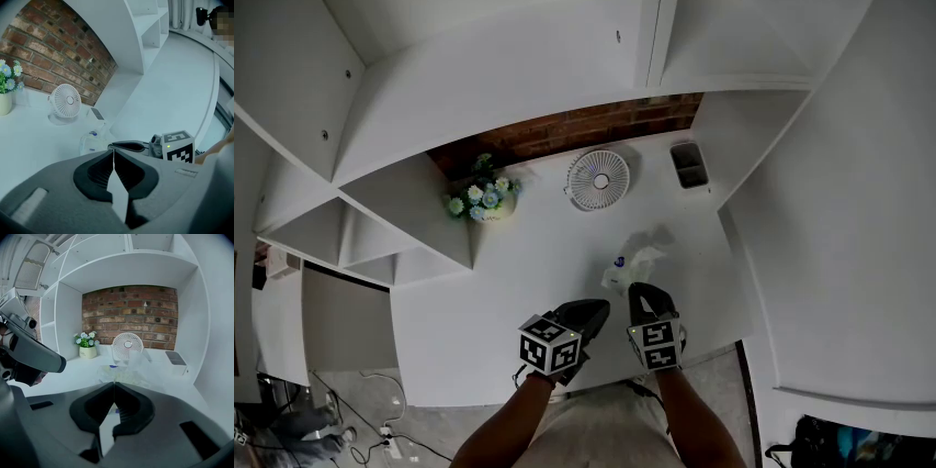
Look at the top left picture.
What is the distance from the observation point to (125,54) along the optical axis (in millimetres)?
336

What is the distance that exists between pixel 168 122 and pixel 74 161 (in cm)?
69.0

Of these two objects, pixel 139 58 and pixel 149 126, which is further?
pixel 149 126

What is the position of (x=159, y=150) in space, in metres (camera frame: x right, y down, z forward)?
(0.085, 0.068, 0.120)

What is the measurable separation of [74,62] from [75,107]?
0.298m

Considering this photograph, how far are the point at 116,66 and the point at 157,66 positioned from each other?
1.388 feet

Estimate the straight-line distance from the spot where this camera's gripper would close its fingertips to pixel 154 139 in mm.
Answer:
105

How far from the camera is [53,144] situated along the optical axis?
19.2 centimetres

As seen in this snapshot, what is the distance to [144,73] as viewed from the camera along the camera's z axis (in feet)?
1.430

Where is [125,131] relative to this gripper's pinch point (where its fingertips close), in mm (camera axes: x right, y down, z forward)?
(65, 68, 436)

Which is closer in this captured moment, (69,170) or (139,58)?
(69,170)

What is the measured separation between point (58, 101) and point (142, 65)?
1.603 ft

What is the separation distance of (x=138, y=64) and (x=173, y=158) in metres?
0.498

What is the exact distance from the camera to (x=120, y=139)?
1.817ft

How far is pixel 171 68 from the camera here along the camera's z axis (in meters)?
0.531

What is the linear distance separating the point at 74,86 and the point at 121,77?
36.7 cm

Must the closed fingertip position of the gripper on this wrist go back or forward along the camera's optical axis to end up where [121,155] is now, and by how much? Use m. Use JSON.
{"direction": "back", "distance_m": 0.025}

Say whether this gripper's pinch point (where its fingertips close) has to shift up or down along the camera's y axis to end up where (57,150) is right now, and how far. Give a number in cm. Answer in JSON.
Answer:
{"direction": "down", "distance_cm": 7.3}

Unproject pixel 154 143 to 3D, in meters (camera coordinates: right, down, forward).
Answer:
(0.091, 0.063, 0.150)

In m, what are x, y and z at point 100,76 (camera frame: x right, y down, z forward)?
(-0.141, -0.353, 0.532)

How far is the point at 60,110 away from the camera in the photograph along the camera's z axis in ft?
0.706

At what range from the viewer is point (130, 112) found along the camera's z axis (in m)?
0.533

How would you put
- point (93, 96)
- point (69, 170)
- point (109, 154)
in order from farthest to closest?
1. point (93, 96)
2. point (109, 154)
3. point (69, 170)

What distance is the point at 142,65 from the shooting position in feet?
1.201

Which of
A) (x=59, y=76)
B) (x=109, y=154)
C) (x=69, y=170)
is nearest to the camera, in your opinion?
(x=69, y=170)

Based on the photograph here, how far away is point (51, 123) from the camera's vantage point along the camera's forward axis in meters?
0.239
